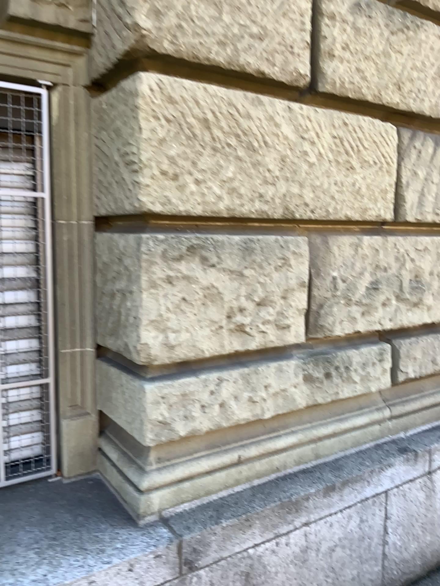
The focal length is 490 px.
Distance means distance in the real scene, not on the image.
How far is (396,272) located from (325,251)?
480mm

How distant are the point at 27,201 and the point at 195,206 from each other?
26.0 inches

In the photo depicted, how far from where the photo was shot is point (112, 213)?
1.68 metres

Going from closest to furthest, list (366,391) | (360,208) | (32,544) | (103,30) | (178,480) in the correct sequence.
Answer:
1. (32,544)
2. (103,30)
3. (178,480)
4. (360,208)
5. (366,391)

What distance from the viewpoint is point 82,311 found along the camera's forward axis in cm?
191

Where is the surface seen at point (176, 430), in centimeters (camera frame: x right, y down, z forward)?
(-15, 51, 173)

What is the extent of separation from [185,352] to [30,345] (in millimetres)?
700

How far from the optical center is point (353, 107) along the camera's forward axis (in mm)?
2154

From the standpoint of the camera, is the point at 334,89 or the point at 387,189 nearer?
the point at 334,89

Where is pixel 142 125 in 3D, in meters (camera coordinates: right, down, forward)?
(-0.24, -0.51, 1.54)

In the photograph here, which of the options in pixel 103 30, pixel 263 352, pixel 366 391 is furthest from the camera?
pixel 366 391

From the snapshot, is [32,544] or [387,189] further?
[387,189]

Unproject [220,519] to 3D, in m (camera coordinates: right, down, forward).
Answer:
(0.00, 0.82, 1.72)

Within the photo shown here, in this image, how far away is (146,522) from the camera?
163 centimetres

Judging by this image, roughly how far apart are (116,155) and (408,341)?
5.56 ft

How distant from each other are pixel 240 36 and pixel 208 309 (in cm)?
97

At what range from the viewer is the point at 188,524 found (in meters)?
1.65

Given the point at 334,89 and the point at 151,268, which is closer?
the point at 151,268

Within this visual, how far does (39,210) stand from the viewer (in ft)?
6.04

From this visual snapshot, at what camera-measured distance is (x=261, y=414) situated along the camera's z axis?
6.59 feet

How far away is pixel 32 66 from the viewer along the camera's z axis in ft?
5.73

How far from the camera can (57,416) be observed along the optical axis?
1948mm

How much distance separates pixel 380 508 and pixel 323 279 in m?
1.12
